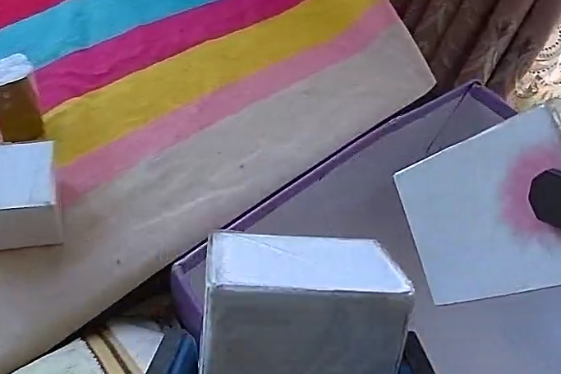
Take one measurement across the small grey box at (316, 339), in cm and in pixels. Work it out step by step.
True size ≈ 4.2 cm
Edge pixels: (202, 333), (404, 344)
Size in pixels = √((404 − 202)² + (344 − 333)²) = 202 px
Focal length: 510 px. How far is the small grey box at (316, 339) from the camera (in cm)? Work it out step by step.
Distance from the camera = focal length × true size ÷ size in pixels = 510 × 4.2 ÷ 202 = 10.6 cm
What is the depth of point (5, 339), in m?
0.198
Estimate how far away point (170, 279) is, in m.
0.237
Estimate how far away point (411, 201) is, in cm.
20.7
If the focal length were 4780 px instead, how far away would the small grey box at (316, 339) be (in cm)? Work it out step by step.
Distance from the camera = focal length × true size ÷ size in pixels = 4780 × 4.2 ÷ 202 = 99.4 cm
